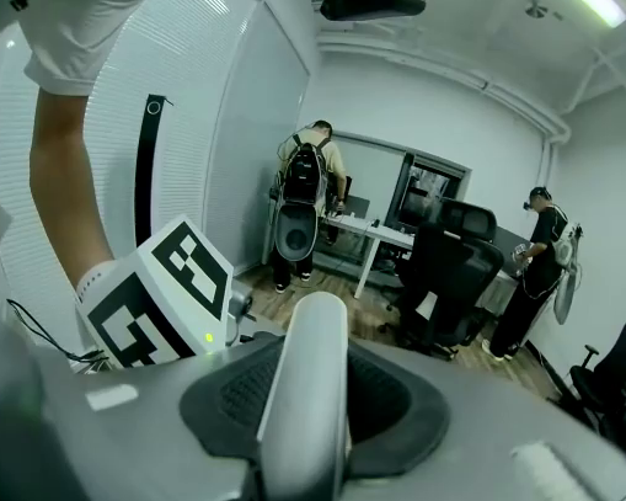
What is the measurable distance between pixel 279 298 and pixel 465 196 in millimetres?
2492

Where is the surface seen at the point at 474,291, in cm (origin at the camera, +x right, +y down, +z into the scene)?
(80.3, 20.6, 74.9)

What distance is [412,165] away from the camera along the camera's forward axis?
2153mm

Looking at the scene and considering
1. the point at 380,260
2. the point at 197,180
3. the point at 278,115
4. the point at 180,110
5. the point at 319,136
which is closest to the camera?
the point at 180,110

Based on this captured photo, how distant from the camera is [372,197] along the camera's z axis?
7.772 ft

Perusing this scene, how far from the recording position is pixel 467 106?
1.582 m

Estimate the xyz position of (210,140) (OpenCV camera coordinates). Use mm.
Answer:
(-663, -707, 1020)

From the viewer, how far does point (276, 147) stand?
1781 mm

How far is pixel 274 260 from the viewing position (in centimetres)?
170.2

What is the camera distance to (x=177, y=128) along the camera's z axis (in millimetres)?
769

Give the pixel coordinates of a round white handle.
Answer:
[306, 376]

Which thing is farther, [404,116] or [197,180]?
[404,116]

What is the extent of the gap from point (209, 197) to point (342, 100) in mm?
2084

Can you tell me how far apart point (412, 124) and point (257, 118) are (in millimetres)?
1839

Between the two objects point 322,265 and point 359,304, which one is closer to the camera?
point 359,304

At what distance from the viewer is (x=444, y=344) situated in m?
0.884

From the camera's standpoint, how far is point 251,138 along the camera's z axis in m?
1.378

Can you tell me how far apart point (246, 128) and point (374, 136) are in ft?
5.183
